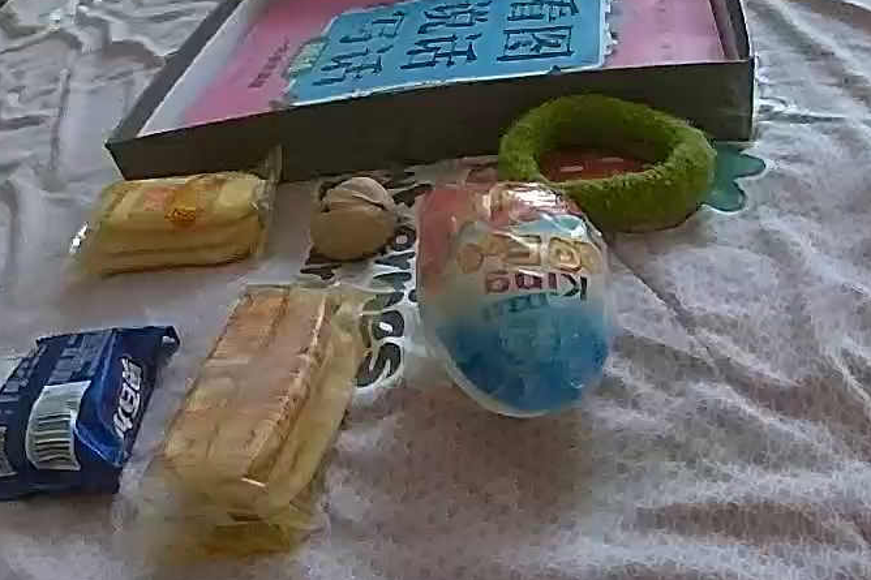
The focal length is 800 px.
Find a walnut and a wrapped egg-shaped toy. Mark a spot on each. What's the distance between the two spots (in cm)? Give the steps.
Walnut: pixel (355, 219), depth ≈ 28.8 cm
Wrapped egg-shaped toy: pixel (522, 297), depth ≈ 19.5 cm
Gap across the image ≈ 7.5 cm
Depth gap = 28.8 − 19.5 = 9.3 cm
Distance = √(gap across the image² + depth gap²) = √(7.5² + 9.3²) = 11.9 cm
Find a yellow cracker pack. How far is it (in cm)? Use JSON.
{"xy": [176, 222], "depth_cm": 29.9}
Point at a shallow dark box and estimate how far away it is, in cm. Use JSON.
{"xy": [411, 141], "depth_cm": 33.2}
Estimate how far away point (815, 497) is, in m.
0.188
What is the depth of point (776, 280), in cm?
24.5
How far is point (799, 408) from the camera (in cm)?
20.7
